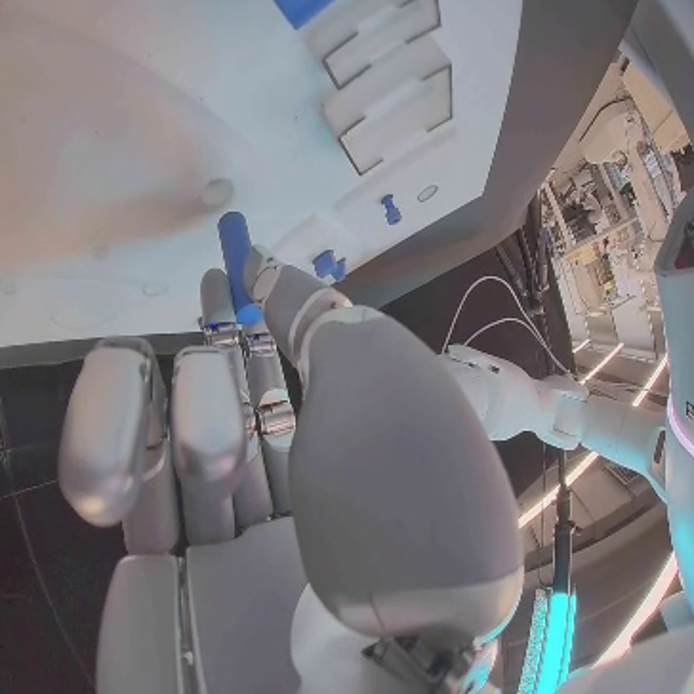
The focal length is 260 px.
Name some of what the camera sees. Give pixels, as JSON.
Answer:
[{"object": "small blue pin", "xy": [235, 260]}]

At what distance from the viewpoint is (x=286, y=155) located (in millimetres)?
133

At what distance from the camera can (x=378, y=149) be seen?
13.7 centimetres

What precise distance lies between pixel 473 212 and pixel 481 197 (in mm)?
45

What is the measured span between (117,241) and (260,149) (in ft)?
0.318

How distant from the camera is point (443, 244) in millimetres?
447

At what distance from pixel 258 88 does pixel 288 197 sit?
0.078 m

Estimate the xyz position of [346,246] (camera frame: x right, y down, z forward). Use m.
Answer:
(0.000, -0.087, 0.273)

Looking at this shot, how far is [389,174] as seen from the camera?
185 millimetres

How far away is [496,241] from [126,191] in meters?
0.723

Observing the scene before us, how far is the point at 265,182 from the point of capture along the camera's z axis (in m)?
0.144

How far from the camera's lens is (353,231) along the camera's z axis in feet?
0.823

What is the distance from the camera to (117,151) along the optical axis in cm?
7.2

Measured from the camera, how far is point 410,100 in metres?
0.113

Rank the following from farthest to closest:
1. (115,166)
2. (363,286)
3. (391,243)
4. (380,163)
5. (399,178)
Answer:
(363,286) > (391,243) > (399,178) > (380,163) > (115,166)

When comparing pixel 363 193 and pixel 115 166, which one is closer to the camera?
pixel 115 166

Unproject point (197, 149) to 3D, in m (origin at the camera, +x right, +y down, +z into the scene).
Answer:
(-0.070, -0.079, 0.099)

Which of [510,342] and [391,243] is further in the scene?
[510,342]
